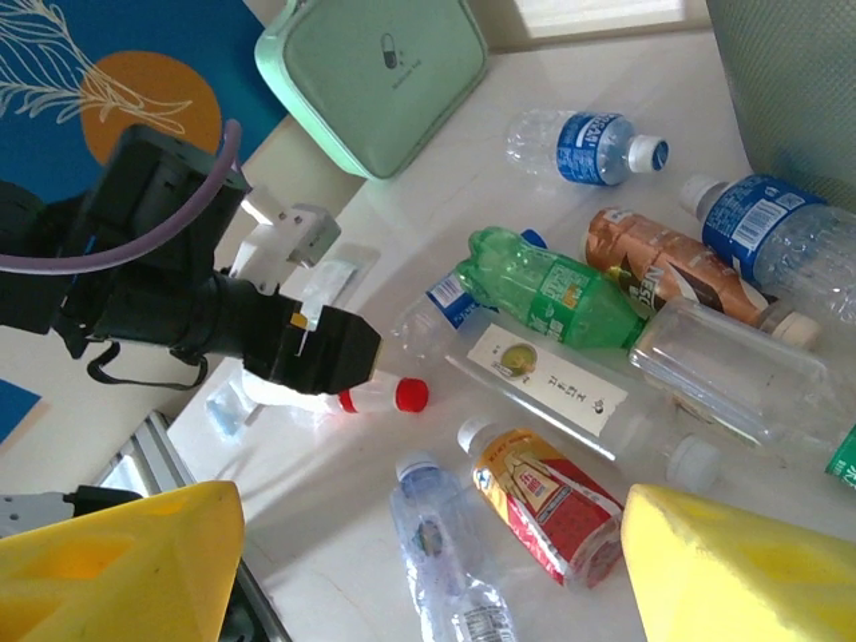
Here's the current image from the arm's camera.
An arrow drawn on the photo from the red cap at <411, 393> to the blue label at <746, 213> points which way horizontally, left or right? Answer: right
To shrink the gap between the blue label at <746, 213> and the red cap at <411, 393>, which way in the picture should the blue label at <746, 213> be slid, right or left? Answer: left
